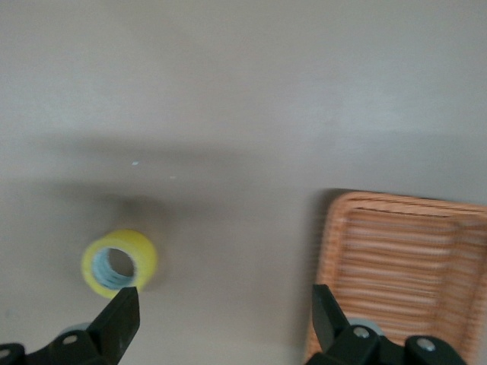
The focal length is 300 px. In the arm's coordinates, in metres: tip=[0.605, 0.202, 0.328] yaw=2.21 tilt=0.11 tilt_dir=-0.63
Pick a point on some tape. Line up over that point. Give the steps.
Tape: at (102, 277)
Where the gripper would land: (257, 190)
Error right in the picture ≈ -0.264 m
Error up in the picture ≈ -0.147 m
Picture right, in the arm's axes = (cos(yaw), sin(yaw)) = (cos(2.21), sin(2.21)) = (-0.597, 0.803)
Picture up, in the arm's axes = (-sin(yaw), cos(yaw)) = (-0.803, -0.597)
Move = error right × picture right + error up × picture up = -0.264 × (-0.597, 0.803) + (-0.147) × (-0.803, -0.597) = (0.276, -0.124) m
Target = tip + move = (0.605, 0.202) + (0.276, -0.124) = (0.881, 0.078) m
Length of the move = √(0.276² + (-0.124)²) = 0.303 m
Lined up before moving (within 0.02 m)? 0.303 ≥ 0.02, so no
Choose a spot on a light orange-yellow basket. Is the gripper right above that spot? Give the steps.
Light orange-yellow basket: at (403, 258)
Where the gripper would land: (257, 190)
Error right in the picture ≈ 0.239 m
Error up in the picture ≈ -0.113 m
Picture right, in the arm's axes = (cos(yaw), sin(yaw)) = (cos(2.21), sin(2.21)) = (-0.597, 0.803)
Picture up, in the arm's axes = (-sin(yaw), cos(yaw)) = (-0.803, -0.597)
Move = error right × picture right + error up × picture up = 0.239 × (-0.597, 0.803) + (-0.113) × (-0.803, -0.597) = (-0.052, 0.259) m
Target = tip + move = (0.605, 0.202) + (-0.052, 0.259) = (0.553, 0.461) m
Length of the move = √((-0.052)² + 0.259²) = 0.264 m
Lined up (within 0.02 m)? 0.264 ≥ 0.02, so no
